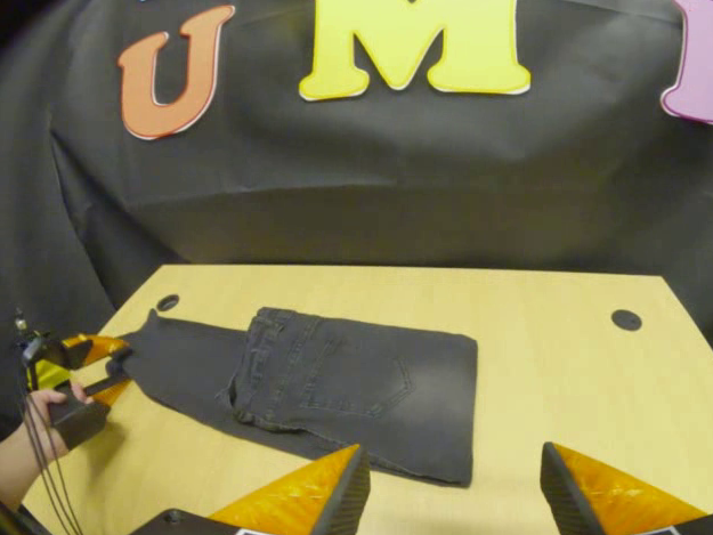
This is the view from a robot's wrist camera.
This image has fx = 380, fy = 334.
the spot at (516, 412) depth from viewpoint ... 0.357 m
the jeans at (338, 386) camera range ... 0.395 m
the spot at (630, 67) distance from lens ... 0.348 m
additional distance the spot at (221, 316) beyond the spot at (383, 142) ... 0.087 m
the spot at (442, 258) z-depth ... 0.644 m
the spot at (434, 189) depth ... 0.558 m
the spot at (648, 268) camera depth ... 0.540 m
